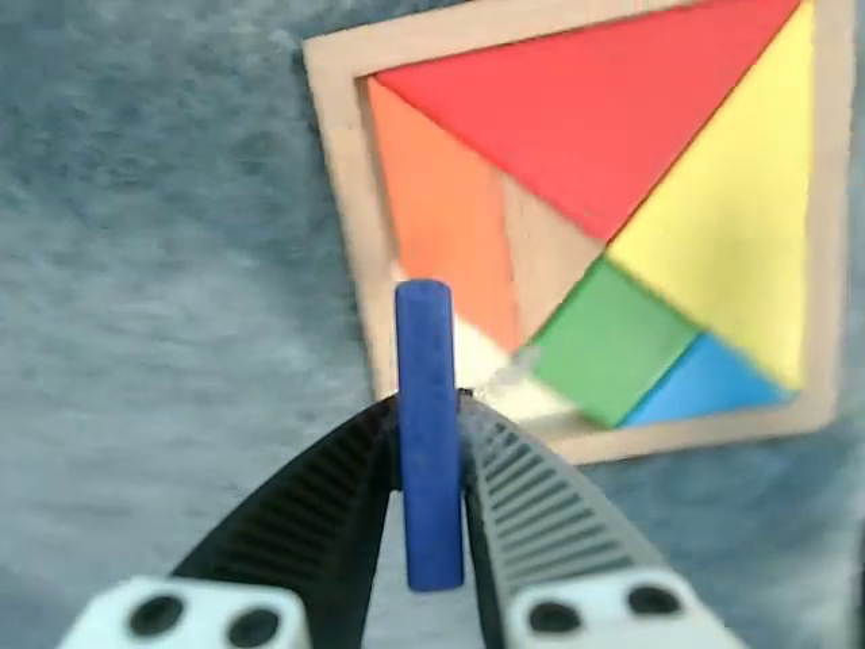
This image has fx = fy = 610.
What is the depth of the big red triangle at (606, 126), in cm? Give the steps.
Real size ≈ 4.3 cm
Endpoints: (585, 29), (626, 219)
Size in pixels = √((626 - 585)² + (219 - 29)²) = 194 px
Depth = focal length · real size / size in pixels = 610 · 4.3 / 194 = 13.5 cm
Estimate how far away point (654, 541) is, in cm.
18.8
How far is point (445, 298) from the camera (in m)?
0.105
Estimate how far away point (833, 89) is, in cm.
13.9
